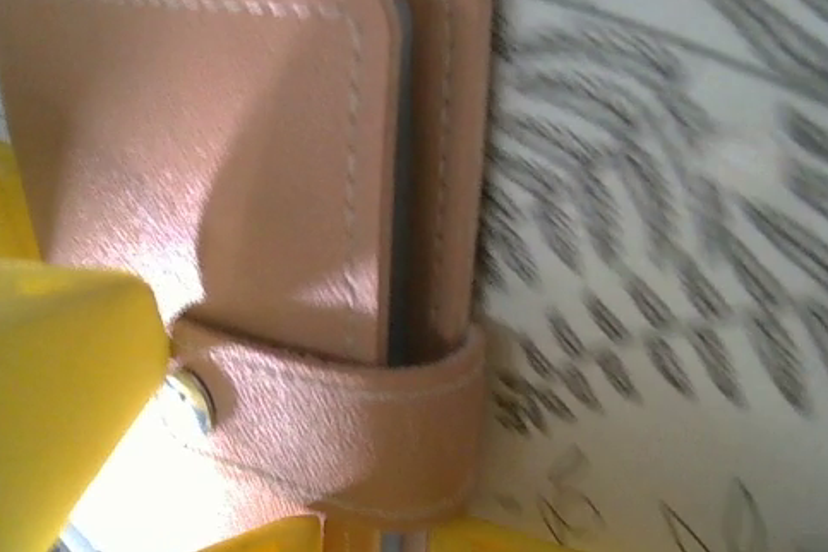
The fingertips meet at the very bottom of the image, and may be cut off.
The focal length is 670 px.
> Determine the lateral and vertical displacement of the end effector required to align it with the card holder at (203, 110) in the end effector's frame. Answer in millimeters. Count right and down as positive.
(-21, -58)
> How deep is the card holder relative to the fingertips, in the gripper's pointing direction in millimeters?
12
